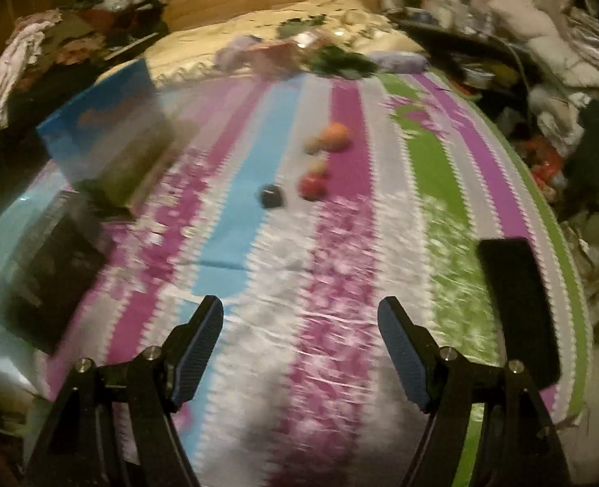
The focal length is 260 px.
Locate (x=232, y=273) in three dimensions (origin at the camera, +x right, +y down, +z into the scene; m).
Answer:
(-0.065, 0.029, 0.247)

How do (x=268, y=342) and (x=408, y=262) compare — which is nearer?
(x=268, y=342)

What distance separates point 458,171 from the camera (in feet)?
0.92

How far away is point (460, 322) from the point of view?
0.598 feet

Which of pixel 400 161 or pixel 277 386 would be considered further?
pixel 400 161

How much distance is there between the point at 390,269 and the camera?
22.3 cm

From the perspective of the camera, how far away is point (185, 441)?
0.480ft

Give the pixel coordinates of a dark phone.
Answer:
[519,307]

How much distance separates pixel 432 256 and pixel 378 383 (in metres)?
0.13

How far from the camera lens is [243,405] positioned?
0.16 meters

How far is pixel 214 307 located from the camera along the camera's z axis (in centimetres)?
10.2

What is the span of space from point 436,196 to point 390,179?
0.06 m

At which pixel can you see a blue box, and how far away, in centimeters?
(103, 122), 22.5 centimeters

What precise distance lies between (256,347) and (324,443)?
3.75 inches

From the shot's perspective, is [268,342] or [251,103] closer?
[268,342]

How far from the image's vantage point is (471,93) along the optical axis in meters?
0.86

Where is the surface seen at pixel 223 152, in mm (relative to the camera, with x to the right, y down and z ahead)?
(-118, -141, 374)

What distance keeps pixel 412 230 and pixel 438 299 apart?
0.251ft

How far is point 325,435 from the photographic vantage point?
147 mm
